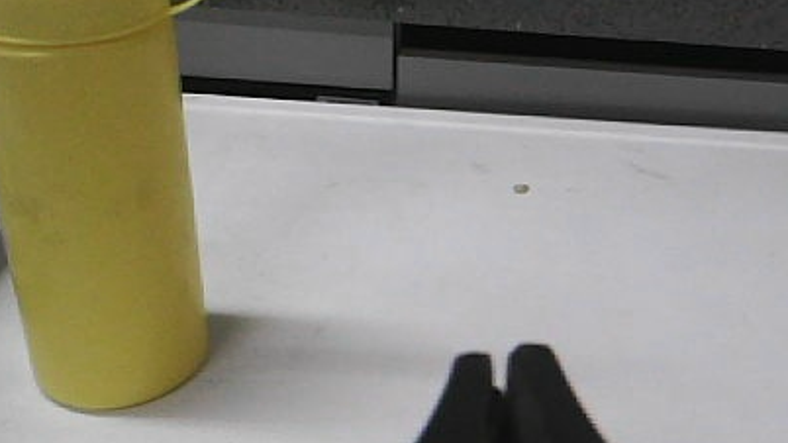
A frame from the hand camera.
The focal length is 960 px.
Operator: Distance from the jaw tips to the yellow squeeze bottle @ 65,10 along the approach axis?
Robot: approx. 0.181 meters
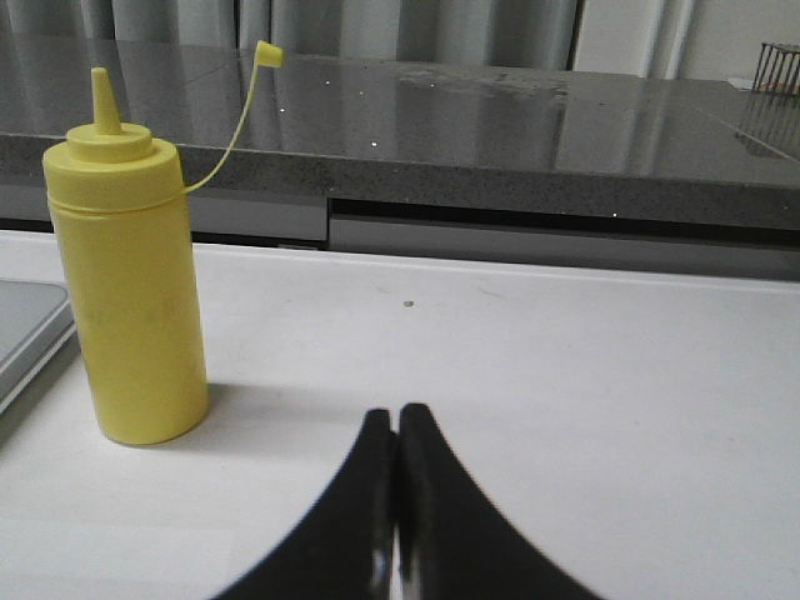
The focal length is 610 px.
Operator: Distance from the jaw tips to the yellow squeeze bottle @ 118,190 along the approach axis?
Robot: approx. 0.181 meters
